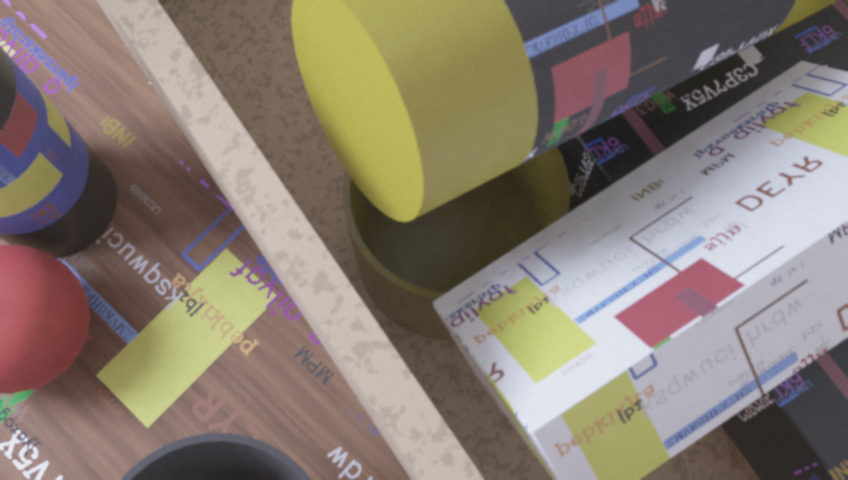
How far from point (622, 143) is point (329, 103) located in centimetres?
12.9

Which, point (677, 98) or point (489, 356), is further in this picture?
point (677, 98)

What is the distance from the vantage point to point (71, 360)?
395mm

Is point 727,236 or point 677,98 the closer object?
point 727,236

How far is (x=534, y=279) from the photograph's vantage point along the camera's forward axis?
0.306 metres

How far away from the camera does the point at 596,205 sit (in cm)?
32.5

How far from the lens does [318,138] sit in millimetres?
450

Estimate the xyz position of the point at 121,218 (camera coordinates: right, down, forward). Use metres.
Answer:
(-0.150, -0.011, 0.440)

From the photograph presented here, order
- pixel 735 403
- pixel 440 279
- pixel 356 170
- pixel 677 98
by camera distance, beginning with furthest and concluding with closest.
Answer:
pixel 440 279, pixel 677 98, pixel 356 170, pixel 735 403

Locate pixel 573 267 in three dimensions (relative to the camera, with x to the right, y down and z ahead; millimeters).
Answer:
(51, 9, 300)

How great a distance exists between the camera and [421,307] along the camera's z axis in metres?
0.362

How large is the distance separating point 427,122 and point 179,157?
24.6 cm

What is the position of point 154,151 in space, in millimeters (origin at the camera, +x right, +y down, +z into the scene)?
(-137, -45, 451)

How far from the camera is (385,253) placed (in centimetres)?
42.7

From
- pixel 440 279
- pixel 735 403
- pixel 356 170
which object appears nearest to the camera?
pixel 735 403

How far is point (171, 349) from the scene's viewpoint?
1.379ft

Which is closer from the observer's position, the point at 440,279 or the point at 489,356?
the point at 489,356

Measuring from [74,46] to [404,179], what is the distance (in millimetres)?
289

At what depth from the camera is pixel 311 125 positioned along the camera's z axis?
452 millimetres

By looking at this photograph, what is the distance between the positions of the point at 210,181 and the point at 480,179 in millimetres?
218

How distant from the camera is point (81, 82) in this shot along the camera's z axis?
0.463 m

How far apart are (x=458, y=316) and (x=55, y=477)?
21.7cm

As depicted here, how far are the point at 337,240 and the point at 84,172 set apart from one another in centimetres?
11.9
